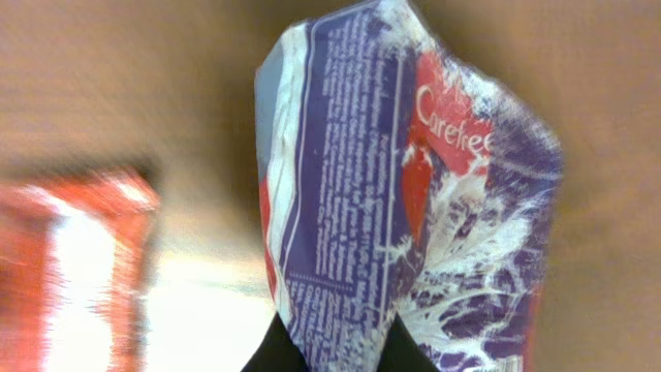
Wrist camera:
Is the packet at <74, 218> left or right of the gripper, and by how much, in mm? 105 millimetres to the left.
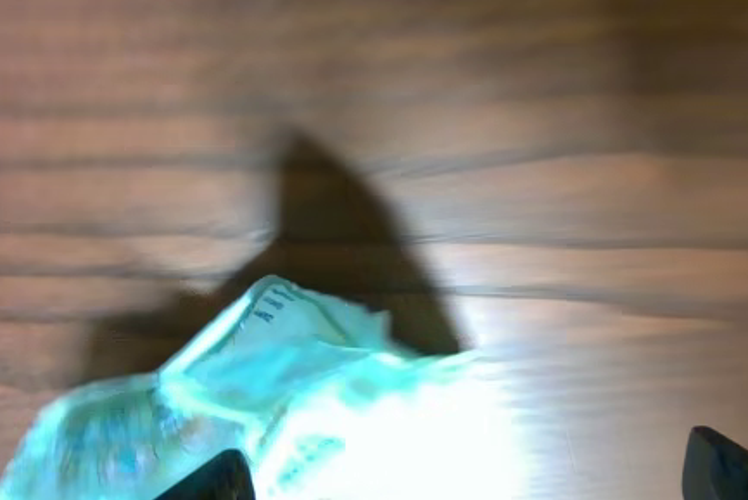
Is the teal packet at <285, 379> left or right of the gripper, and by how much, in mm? 41 millimetres to the left.
